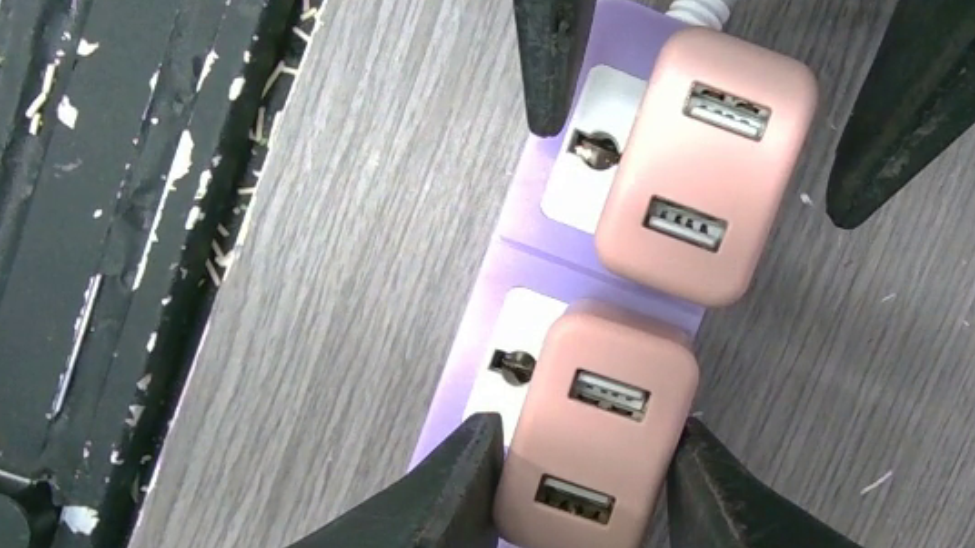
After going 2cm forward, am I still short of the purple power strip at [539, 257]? yes
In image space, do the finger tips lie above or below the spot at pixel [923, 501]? above
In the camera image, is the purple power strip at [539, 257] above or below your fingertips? above
